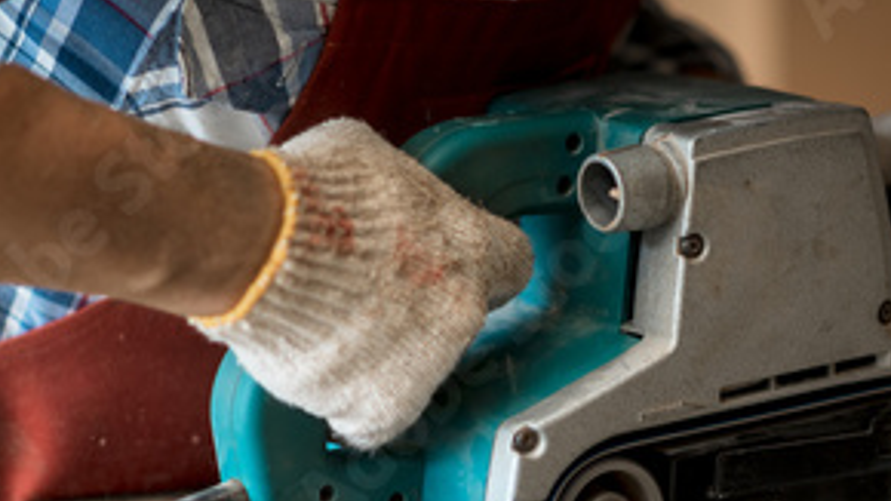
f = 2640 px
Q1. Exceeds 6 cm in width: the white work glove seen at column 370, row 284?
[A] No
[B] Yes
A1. [B]

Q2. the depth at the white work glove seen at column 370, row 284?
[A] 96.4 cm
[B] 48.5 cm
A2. [A]

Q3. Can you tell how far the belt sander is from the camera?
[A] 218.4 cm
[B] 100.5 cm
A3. [B]

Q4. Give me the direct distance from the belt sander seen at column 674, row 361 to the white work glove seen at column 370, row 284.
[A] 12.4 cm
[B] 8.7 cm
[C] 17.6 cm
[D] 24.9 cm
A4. [A]

